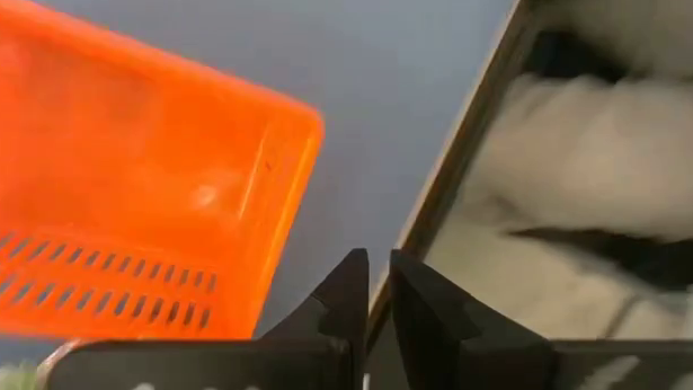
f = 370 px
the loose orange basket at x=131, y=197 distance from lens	8 inches
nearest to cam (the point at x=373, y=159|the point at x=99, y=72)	the point at x=99, y=72
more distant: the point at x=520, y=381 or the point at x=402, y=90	the point at x=402, y=90
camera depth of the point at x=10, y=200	7 inches
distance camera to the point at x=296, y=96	8 inches
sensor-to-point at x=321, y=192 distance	9 inches
